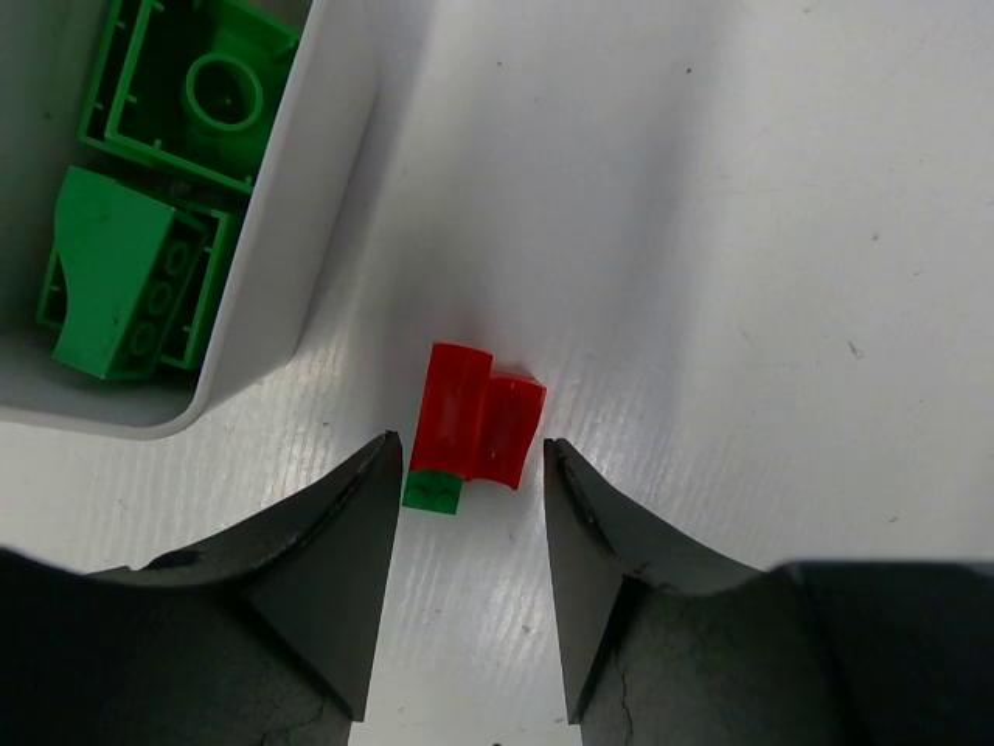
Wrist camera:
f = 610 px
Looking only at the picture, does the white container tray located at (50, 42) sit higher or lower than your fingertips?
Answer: higher
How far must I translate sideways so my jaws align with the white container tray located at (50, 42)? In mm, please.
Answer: left: 72
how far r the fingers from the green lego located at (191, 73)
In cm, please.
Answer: 9.6
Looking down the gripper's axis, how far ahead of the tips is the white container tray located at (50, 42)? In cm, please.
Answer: 3.0
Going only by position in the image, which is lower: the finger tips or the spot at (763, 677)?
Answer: the spot at (763, 677)
